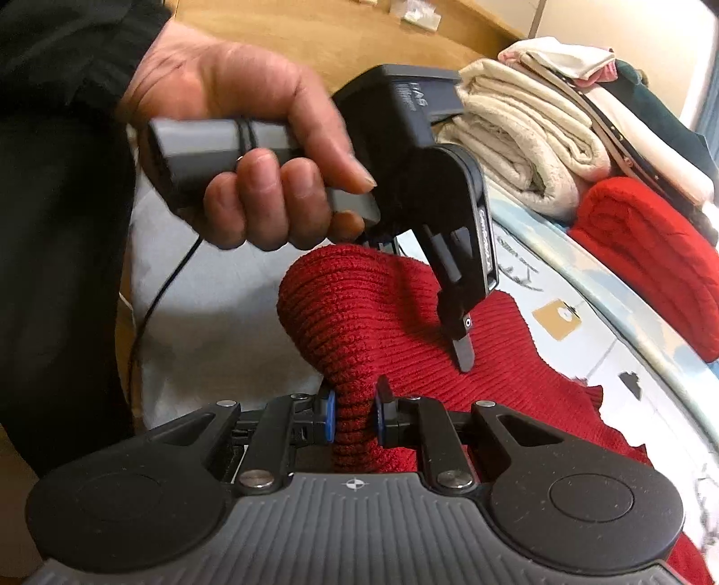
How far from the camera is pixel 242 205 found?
0.139 meters

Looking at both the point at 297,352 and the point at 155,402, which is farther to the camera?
the point at 297,352

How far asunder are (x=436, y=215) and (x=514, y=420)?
11.8 cm

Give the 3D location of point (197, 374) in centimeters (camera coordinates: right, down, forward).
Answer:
(-12.5, 5.6, 24.1)

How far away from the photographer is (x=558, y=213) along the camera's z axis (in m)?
0.796

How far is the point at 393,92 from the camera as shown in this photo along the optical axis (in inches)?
5.57

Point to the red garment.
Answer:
(508, 355)

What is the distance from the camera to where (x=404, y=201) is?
6.92 inches

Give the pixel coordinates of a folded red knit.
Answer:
(647, 265)

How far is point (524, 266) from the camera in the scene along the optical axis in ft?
1.803

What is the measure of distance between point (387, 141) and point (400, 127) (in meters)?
0.012

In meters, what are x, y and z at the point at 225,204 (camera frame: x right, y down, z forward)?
(-0.056, -0.042, 0.134)

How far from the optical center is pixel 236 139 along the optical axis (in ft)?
0.429

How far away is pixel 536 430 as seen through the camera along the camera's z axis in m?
0.075

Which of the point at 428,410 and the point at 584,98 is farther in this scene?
the point at 584,98

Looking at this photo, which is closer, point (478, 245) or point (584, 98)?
point (478, 245)

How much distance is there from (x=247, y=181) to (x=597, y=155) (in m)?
0.971

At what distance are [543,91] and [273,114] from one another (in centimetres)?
103.0

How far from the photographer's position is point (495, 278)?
0.176m
